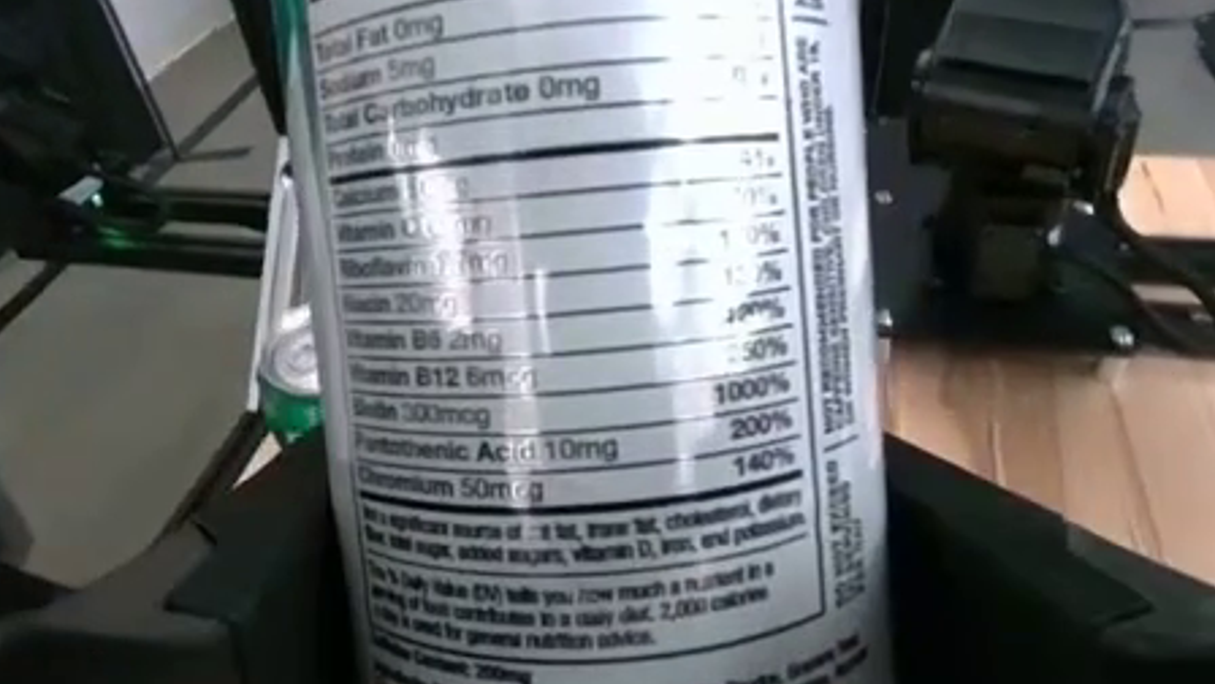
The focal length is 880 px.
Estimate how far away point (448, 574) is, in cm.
7.0
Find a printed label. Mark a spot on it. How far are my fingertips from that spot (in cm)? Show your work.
Where the fingertips would meet: pixel (621, 444), depth: about 10.9 cm
Printed label: pixel (576, 270), depth: about 6.5 cm
Ahead = object depth - fingertip depth = 6.5 - 10.9 = -4.4 cm
Right of the fingertips: about -0.8 cm
Down from the fingertips: about -2.0 cm
Straight-line distance = sqrt(ahead^2 + right^2 + down^2) = sqrt((-4.4)^2 + (-0.8)^2 + (-2.0)^2) = 4.9 cm
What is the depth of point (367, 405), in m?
0.074
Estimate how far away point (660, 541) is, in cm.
6.7
